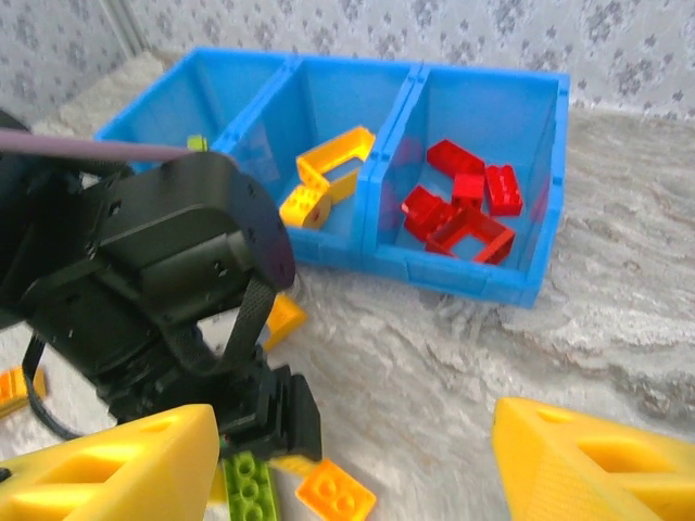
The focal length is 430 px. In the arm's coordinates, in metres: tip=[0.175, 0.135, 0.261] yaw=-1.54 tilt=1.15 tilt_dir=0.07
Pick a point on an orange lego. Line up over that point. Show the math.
Orange lego: pixel (331, 493)
Where the gripper would land: below the image
Gap right in the image ≈ -0.038 m
Gap up in the image ≈ 0.033 m
Image right, in the arm's axes = (cos(yaw), sin(yaw)) = (cos(-1.54), sin(-1.54)) = (0.031, -1.000)
Image up, in the arm's axes = (-sin(yaw), cos(yaw)) = (1.000, 0.031)
Move = gap right × image right + gap up × image up = -0.038 × (0.031, -1.000) + 0.033 × (1.000, 0.031) = (0.032, 0.039) m
New position = tip + move = (0.175, 0.135) + (0.032, 0.039) = (0.207, 0.174) m
Distance to move = √(0.032² + 0.039²) = 0.050 m
Already lined up (within 0.02 m)? 0.050 ≥ 0.02, so no
